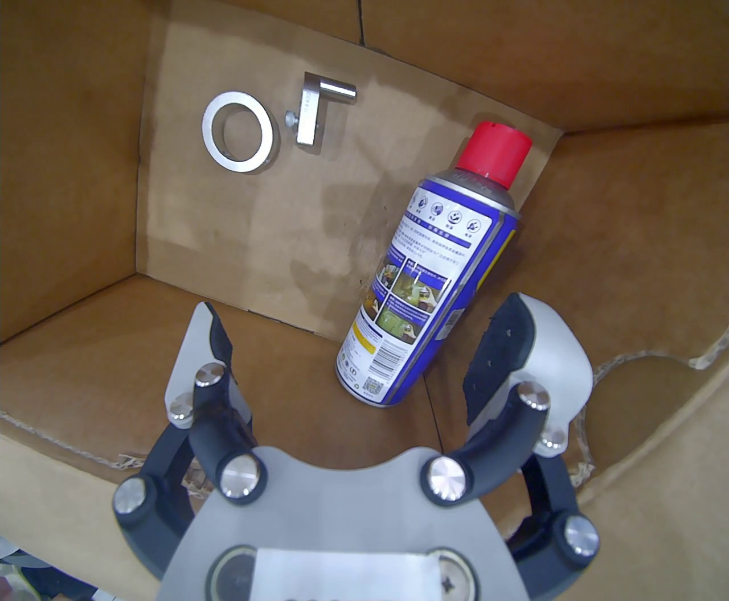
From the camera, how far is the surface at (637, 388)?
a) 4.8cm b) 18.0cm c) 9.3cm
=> c
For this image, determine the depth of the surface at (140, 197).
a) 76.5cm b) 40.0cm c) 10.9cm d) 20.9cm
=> d
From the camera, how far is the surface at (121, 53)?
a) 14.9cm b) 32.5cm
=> a
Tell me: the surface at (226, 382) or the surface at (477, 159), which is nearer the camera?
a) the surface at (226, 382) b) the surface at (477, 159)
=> a
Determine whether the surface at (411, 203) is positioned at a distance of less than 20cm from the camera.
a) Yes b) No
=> a
